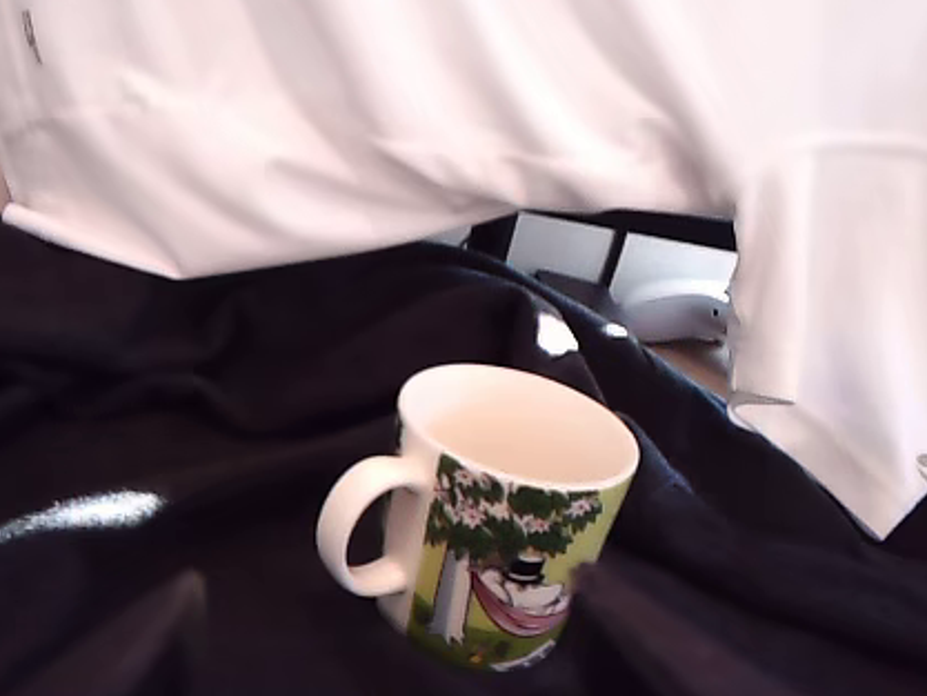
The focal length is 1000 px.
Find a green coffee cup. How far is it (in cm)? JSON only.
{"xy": [516, 528], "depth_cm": 30.7}
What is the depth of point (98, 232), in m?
0.477
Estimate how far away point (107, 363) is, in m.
0.445
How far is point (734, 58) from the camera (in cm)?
42.0
